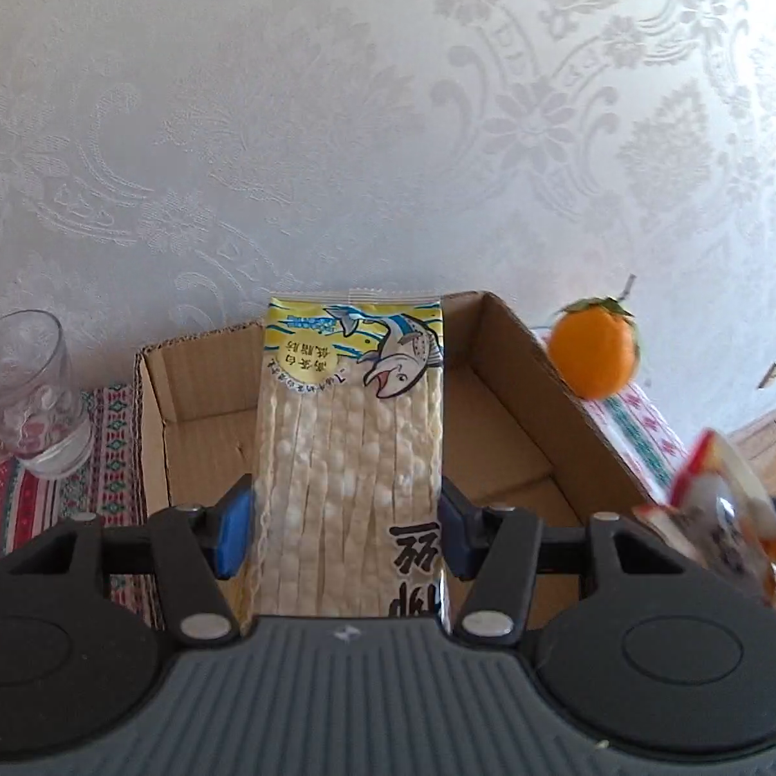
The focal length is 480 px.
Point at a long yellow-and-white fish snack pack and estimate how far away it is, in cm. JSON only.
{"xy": [352, 428], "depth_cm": 14.4}
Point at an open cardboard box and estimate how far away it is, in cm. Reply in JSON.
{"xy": [564, 403], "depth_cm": 28.1}
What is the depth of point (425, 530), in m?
0.13
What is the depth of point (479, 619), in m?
0.06
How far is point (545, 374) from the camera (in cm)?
29.4
